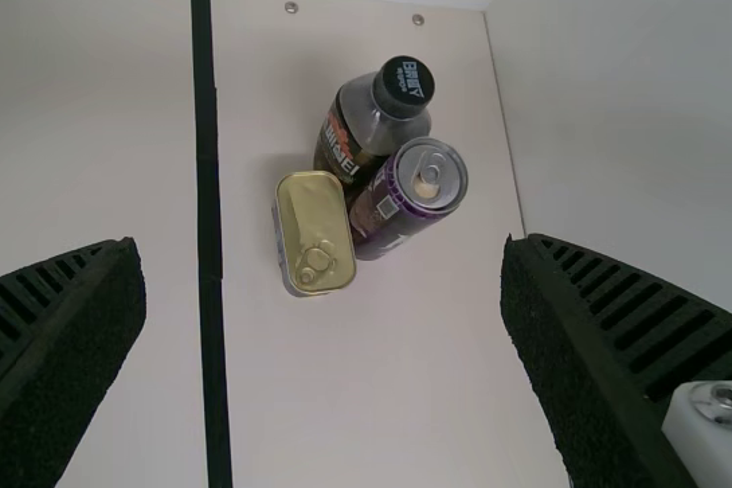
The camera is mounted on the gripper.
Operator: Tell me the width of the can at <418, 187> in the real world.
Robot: The width of the can at <418, 187> is 5.1 cm.
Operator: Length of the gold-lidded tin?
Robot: Taking its longest dimension, the gold-lidded tin measures about 10.0 cm.
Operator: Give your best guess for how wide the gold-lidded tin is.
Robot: A grasp on the gold-lidded tin requires a jaw opening of about 5.9 cm.
